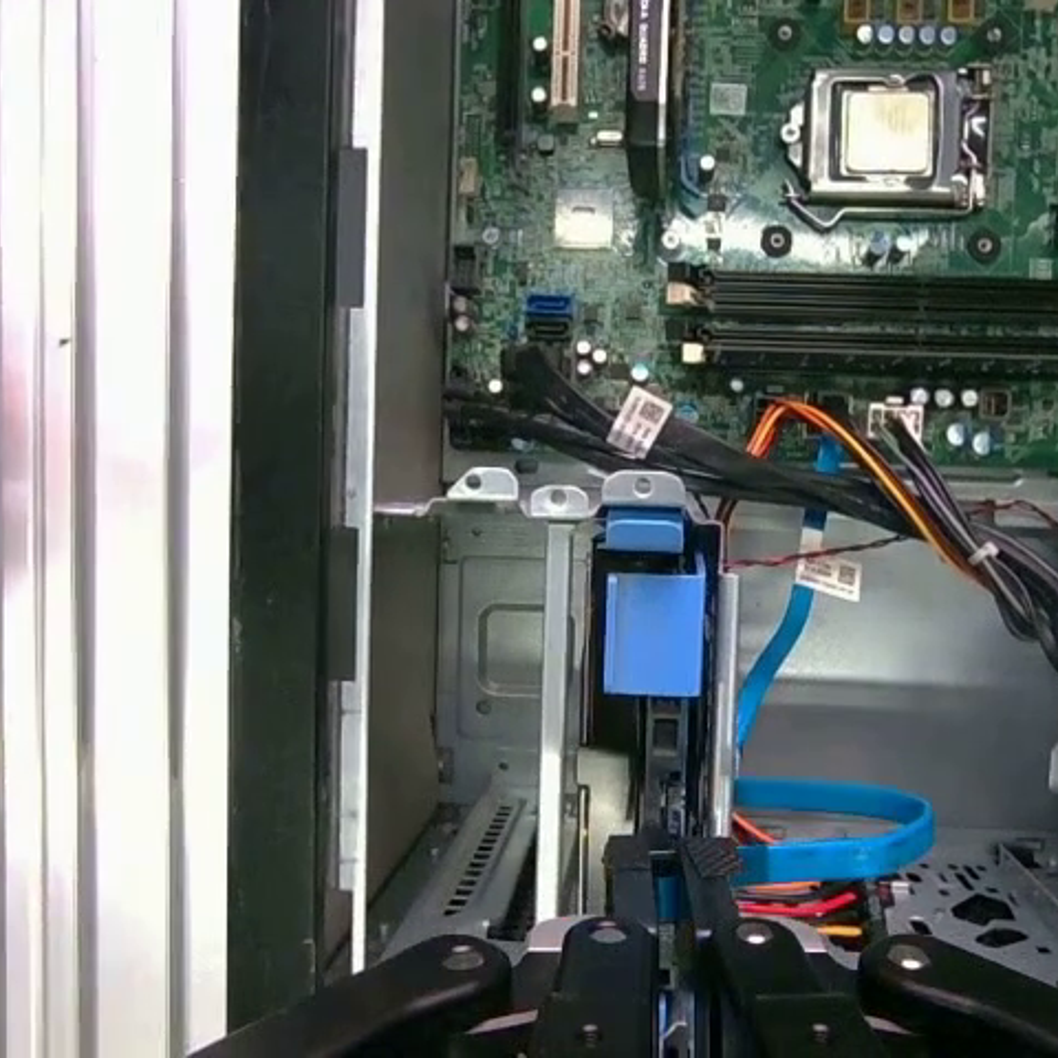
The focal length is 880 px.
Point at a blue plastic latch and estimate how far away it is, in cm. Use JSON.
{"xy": [651, 607], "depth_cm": 18.7}
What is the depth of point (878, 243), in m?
0.31
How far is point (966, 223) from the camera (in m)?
0.32
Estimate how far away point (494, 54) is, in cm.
32.1
